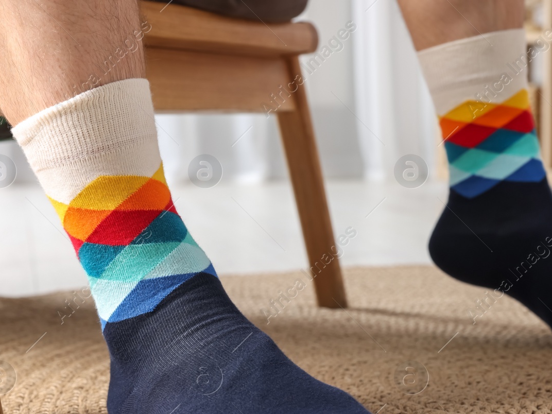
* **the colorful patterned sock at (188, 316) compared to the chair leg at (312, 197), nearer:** The colorful patterned sock.
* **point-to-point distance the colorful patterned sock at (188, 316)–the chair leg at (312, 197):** 53.3 centimeters.
